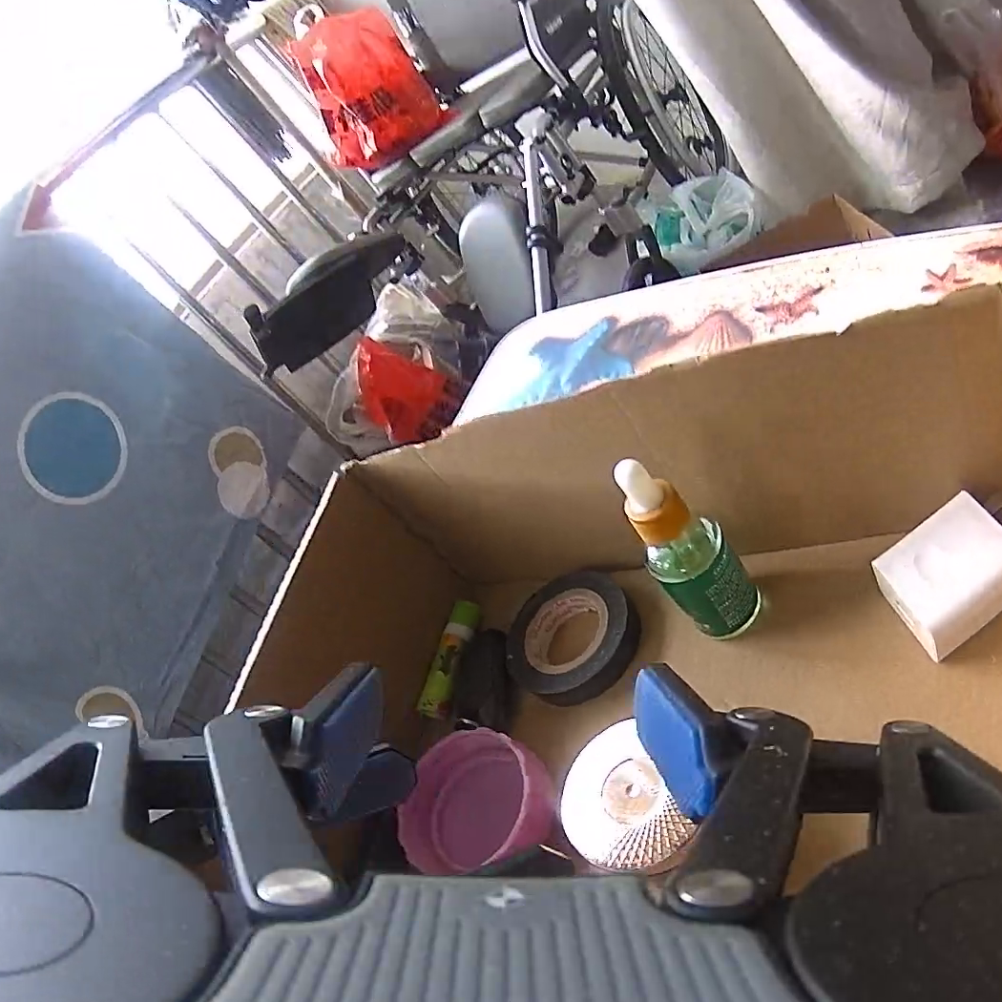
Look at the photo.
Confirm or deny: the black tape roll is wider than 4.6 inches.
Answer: no
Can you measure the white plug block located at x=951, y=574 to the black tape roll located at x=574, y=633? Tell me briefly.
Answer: 6.9 inches
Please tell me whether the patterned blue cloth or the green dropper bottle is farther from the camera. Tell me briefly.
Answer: The patterned blue cloth.
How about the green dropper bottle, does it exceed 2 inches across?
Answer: no
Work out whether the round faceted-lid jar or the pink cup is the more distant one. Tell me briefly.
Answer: I think the pink cup.
